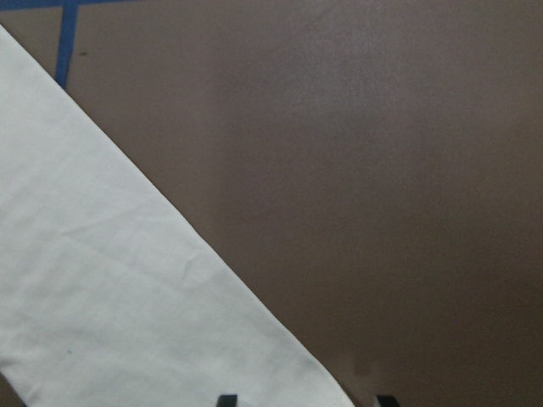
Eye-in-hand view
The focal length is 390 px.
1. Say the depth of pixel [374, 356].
18.9 centimetres
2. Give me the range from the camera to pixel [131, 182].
21.6 centimetres
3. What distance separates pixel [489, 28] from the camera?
20.4 centimetres
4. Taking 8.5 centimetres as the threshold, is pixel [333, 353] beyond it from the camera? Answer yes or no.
yes
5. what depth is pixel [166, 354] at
20.1 centimetres
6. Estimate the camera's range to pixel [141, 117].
22.2 centimetres
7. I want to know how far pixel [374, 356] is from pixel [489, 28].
17.8 centimetres
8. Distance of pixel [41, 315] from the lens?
21.3 centimetres
